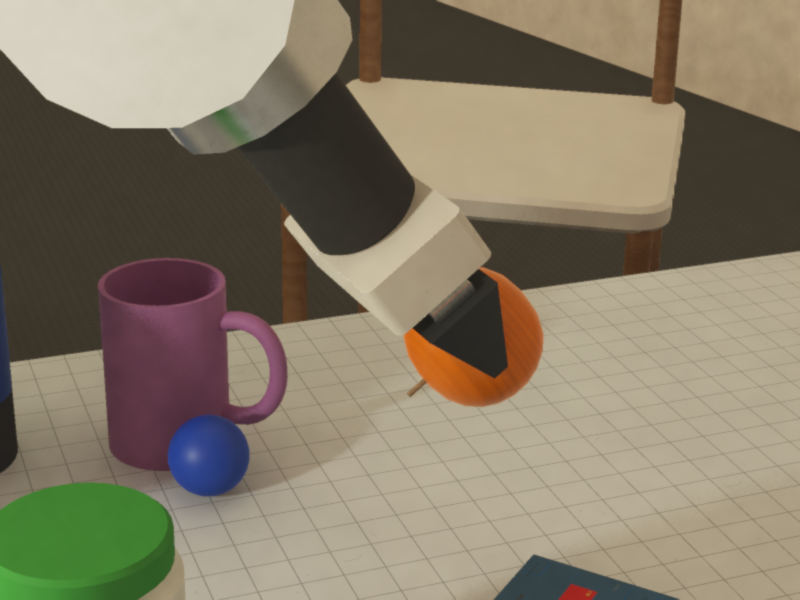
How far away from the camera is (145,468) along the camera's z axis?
2.825 feet

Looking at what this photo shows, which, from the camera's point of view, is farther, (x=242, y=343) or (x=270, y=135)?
(x=242, y=343)

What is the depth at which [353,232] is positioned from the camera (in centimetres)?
64.5

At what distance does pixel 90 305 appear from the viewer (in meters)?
2.526

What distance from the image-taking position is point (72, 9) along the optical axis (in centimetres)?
53.9

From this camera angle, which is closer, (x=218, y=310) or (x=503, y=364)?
(x=503, y=364)

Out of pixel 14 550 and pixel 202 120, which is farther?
pixel 202 120

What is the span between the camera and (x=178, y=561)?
1.893 ft

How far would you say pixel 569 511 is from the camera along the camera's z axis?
2.718 feet

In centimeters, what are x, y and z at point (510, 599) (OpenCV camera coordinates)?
(4.9, 13.3, 70.5)

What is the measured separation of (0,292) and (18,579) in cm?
32.2

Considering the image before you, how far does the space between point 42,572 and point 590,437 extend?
1.415ft

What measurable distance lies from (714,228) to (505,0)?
4.935ft

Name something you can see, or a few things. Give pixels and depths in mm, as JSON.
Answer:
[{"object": "ball", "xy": [208, 455], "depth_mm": 812}]

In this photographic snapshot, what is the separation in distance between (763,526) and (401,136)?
1.106 m

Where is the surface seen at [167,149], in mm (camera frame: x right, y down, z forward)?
(-475, -307, 3238)

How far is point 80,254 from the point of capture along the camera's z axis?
107.06 inches

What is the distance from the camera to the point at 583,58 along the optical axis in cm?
392.5
